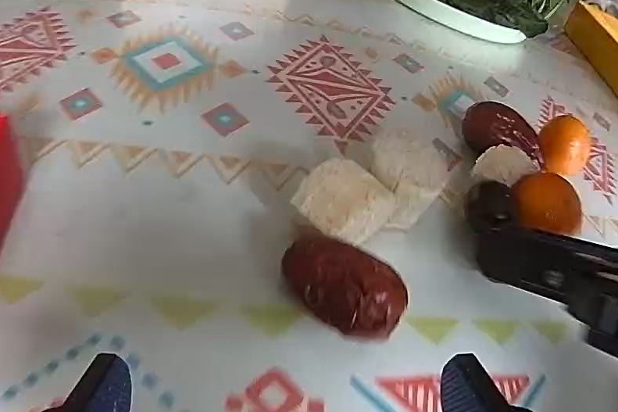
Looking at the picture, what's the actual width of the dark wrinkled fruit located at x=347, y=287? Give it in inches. 1.0 inches
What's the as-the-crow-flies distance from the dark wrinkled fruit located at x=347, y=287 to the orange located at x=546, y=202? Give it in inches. 4.4 inches
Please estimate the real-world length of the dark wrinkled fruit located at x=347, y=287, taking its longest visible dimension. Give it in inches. 1.7 inches
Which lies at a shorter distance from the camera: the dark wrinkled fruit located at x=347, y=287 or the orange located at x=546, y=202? The dark wrinkled fruit
